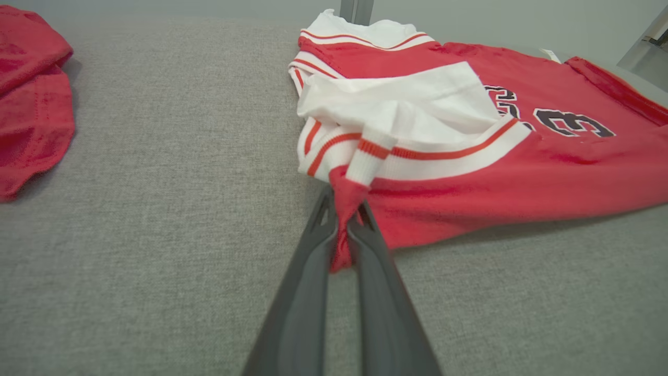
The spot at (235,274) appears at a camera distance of 0.119 meters.
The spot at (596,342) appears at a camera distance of 0.124 meters.
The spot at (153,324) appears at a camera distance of 0.103 meters.
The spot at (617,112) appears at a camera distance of 0.261 meters.
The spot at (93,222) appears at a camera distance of 0.123 meters.
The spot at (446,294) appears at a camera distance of 0.127 meters.
